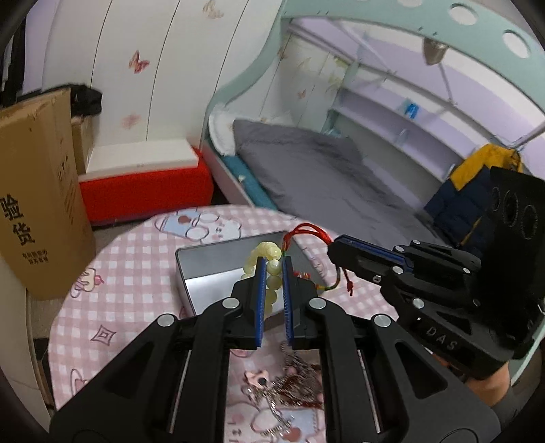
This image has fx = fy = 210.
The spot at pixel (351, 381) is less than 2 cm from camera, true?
No

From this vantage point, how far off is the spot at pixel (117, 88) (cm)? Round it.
76 cm

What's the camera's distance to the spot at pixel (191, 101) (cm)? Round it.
109 cm

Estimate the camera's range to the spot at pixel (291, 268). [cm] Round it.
10 cm

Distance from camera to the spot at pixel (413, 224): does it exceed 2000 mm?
No

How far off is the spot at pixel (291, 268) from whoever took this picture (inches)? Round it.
4 in

